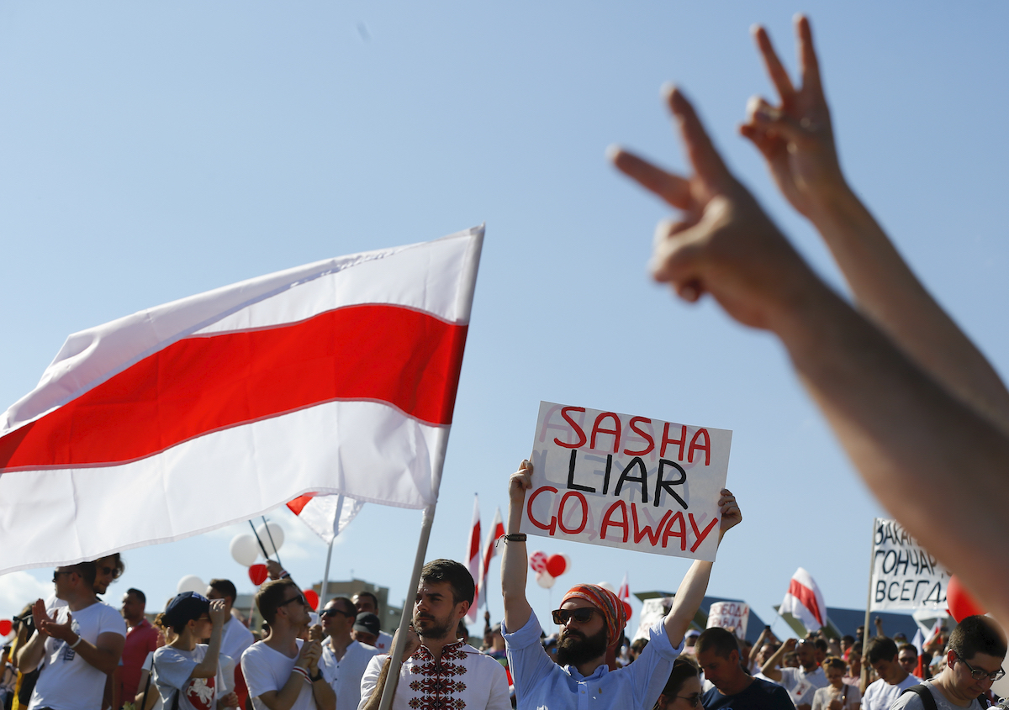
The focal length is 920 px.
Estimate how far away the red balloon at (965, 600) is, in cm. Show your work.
Edge pixels: (951, 576), (984, 614)
Real size ≈ 30.2 cm
Size in the image = √((984 - 951)² + (614 - 576)²) = 50 px
Depth = focal length × real size / size in the image = 920 × 30.2 / 50 = 555.7 cm
